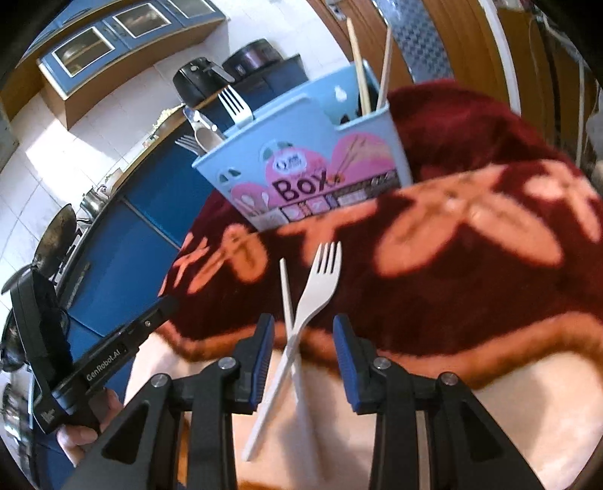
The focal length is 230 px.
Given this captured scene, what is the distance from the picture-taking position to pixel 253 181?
204 millimetres

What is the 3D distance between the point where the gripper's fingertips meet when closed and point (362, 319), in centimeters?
3.7

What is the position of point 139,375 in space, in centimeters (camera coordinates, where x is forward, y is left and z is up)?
(24.0, 23.4, -16.4)

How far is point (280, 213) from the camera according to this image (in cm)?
23.8

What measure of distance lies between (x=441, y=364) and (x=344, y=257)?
10.4 cm

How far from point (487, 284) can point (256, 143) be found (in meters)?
0.193

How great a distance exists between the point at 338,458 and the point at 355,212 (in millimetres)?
185

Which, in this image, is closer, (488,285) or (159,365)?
(488,285)

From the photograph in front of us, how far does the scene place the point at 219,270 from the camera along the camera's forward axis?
0.857ft

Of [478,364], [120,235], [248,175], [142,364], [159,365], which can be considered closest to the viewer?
[478,364]

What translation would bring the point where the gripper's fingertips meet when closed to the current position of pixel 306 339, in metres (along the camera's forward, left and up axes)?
(0.020, -0.001, -0.016)

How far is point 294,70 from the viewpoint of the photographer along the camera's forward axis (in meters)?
0.991

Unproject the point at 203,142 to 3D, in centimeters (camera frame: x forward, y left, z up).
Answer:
(21.5, 11.0, 13.2)

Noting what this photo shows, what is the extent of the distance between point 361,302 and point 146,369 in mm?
293

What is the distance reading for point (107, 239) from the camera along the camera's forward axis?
48.2 centimetres

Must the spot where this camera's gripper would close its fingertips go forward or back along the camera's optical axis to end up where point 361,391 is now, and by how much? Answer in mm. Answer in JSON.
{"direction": "back", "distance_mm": 60}

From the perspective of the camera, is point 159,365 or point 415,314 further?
point 159,365

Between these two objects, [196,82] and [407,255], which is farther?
[196,82]

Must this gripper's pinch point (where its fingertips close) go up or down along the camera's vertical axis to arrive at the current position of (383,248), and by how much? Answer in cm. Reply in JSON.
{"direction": "up", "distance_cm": 4.6}

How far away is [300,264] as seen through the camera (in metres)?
0.194

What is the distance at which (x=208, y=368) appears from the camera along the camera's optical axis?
2.88 inches

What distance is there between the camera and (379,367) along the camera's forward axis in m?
0.076

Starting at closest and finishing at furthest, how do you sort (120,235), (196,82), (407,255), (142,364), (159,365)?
(407,255) → (159,365) → (142,364) → (120,235) → (196,82)

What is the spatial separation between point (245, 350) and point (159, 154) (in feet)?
2.447

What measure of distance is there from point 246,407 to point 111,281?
0.685 metres

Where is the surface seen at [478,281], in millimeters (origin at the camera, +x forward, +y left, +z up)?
(106, -103, -12)

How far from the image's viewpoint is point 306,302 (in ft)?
0.520
